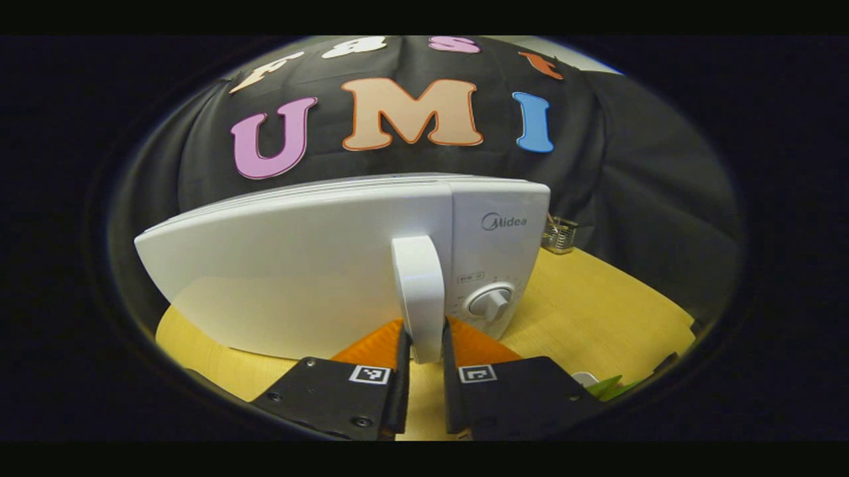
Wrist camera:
1. What distance separates the white microwave oven @ [318, 265] from the upright white door handle @ [418, 291] in inches? Leave out the unit.
2.6
2. Find the true width of the upright white door handle @ [418, 291]. In inches, please. Leave out the unit.
0.9
3. Depth to the small metal holder @ [560, 233], please. In inches, please. Leave out the unit.
19.1
4. Which would the camera see as farther away: the control knob @ [489, 304] or the upright white door handle @ [418, 291]?
control knob
